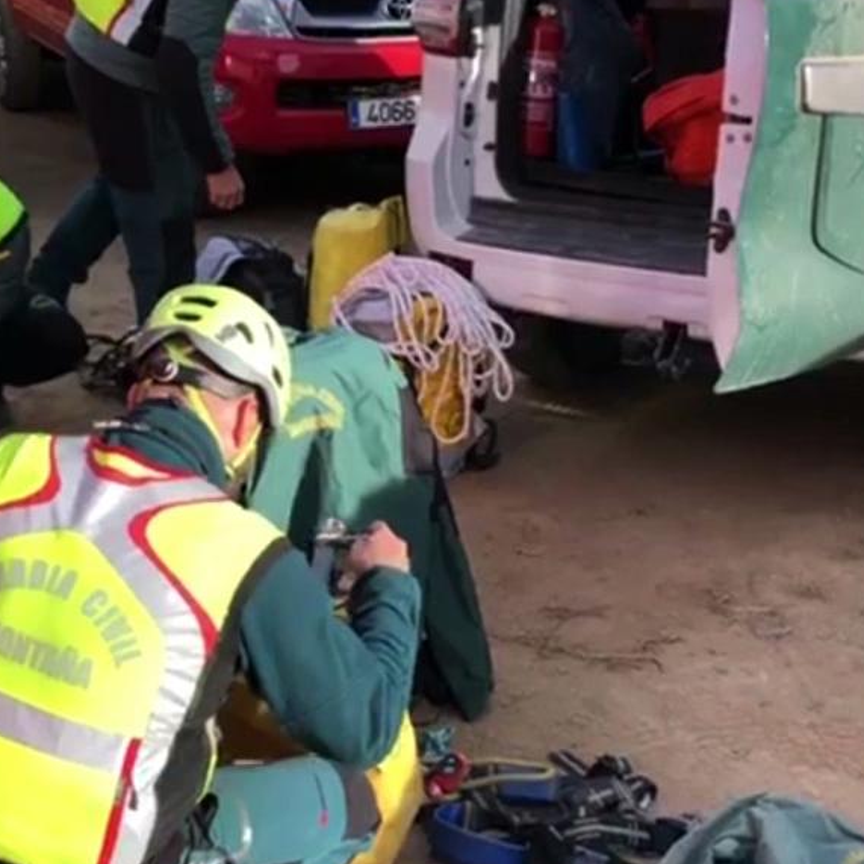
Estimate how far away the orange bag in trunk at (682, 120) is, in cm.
523.4
